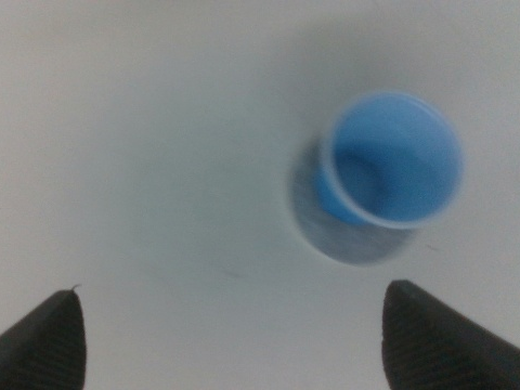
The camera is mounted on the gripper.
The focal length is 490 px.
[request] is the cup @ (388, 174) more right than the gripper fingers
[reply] yes
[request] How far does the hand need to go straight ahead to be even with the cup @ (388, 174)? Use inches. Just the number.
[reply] 7.9
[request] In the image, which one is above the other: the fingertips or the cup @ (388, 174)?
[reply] the cup @ (388, 174)
